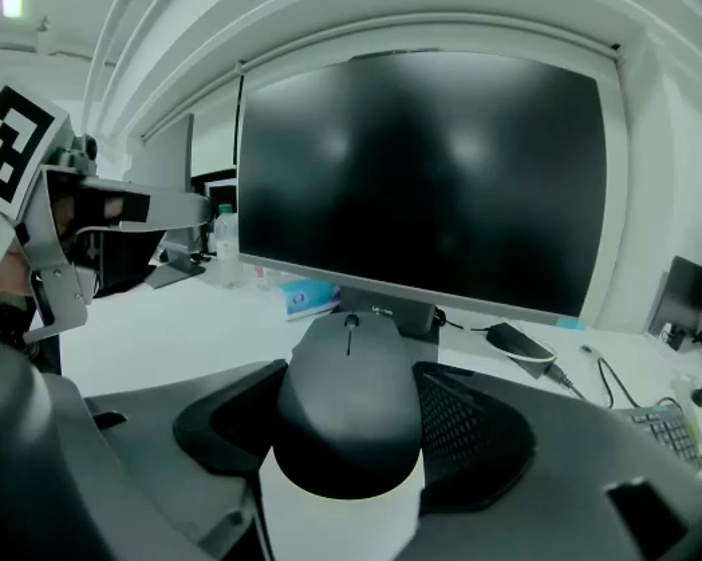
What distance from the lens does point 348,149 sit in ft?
0.727

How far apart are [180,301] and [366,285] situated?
457 mm

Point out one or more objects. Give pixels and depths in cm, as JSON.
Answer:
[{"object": "mouse", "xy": [348, 395], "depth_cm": 7.0}]

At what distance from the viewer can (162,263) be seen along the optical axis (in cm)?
63.1

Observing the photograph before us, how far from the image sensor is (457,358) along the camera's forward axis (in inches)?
11.99

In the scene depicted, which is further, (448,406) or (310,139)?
(310,139)

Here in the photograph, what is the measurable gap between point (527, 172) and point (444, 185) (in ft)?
0.310

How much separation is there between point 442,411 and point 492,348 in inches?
13.67

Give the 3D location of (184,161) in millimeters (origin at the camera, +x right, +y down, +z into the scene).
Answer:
(-360, -248, 316)

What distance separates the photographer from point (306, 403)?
2.73 inches

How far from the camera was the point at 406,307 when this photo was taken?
1.077 ft

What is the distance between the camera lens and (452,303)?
0.227 metres

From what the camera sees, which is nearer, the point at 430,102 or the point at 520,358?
the point at 430,102

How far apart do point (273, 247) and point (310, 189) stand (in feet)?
0.367

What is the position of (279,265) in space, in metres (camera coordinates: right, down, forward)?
(-0.115, -0.023, 0.314)

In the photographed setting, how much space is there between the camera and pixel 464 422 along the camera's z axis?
55 millimetres

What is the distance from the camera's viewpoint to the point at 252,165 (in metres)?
0.284

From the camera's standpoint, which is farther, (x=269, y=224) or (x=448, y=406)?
(x=269, y=224)
